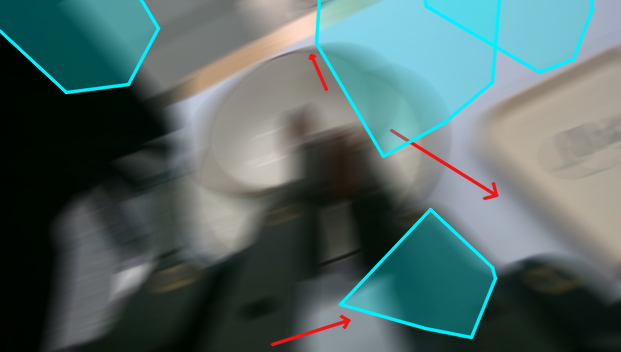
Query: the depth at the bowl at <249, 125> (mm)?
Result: 224mm
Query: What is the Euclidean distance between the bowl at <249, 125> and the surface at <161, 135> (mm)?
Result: 1275mm
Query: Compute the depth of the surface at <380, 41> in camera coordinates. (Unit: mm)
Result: 324mm
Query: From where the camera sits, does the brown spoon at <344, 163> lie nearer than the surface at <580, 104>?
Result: Yes
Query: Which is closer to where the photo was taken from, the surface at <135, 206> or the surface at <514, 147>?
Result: The surface at <514, 147>
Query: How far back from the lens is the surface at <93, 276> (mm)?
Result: 1201mm
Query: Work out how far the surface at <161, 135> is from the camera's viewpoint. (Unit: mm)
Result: 1346mm
